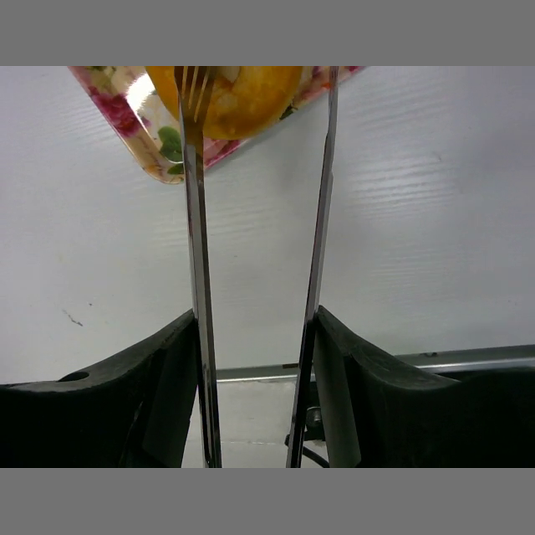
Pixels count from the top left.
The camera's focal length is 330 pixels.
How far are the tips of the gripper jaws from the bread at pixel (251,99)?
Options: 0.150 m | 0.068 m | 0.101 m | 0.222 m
0.101 m
